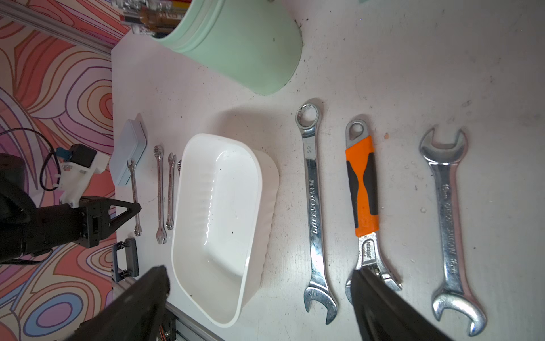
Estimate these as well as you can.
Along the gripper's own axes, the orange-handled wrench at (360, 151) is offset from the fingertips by 0.105 m to the right, 0.011 m up and 0.138 m forward.
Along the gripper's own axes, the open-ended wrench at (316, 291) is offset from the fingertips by 0.067 m to the right, 0.157 m down and 0.095 m forward.
